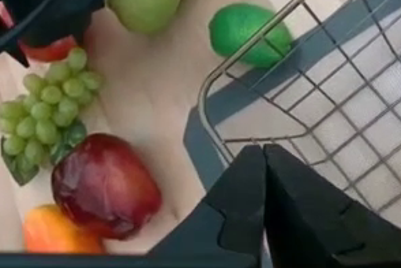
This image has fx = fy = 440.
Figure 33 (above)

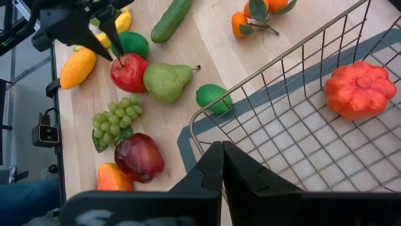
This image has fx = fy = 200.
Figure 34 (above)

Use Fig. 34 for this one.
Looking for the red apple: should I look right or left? left
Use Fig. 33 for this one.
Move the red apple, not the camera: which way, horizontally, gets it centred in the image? right
